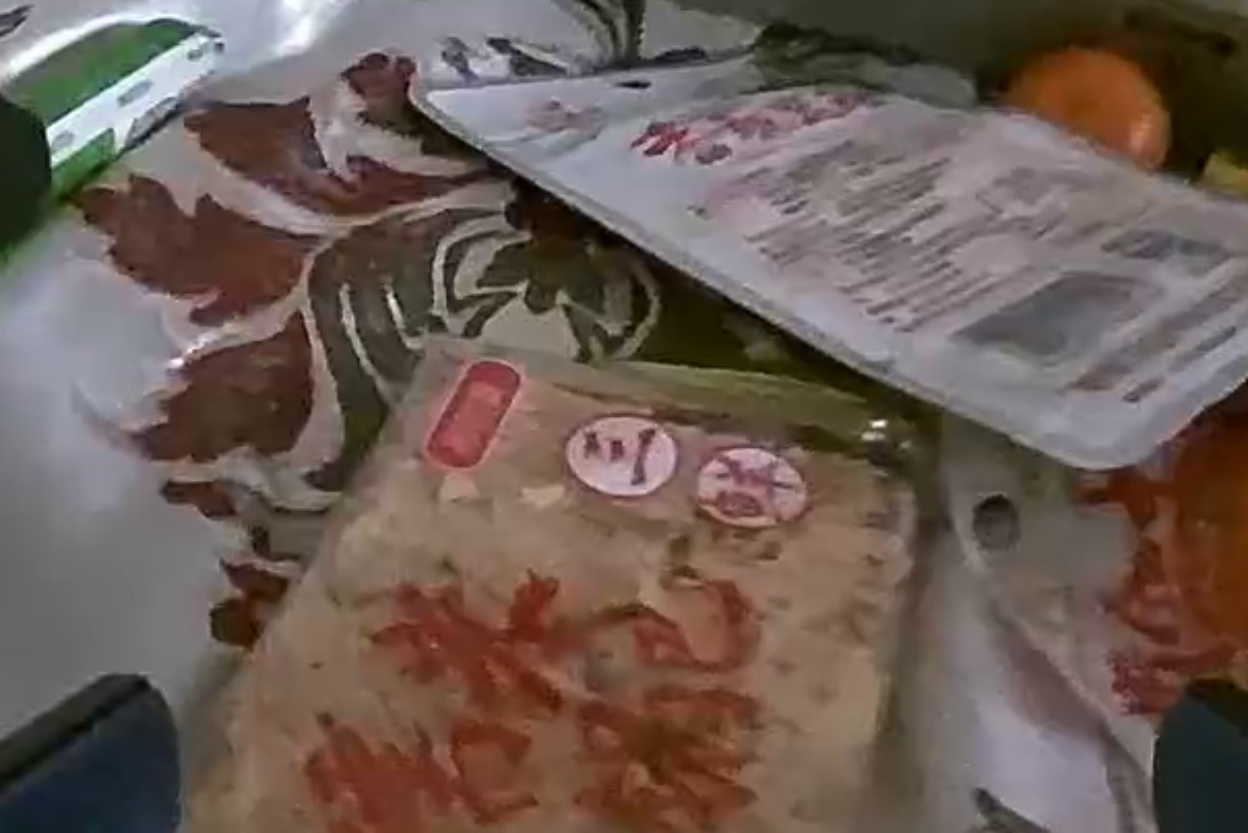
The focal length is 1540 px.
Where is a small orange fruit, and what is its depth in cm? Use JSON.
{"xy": [1094, 108], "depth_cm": 29.0}
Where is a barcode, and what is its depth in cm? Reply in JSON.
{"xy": [1069, 313], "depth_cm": 22.0}
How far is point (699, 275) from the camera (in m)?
0.231
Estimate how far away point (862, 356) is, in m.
0.210
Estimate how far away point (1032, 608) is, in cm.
20.8
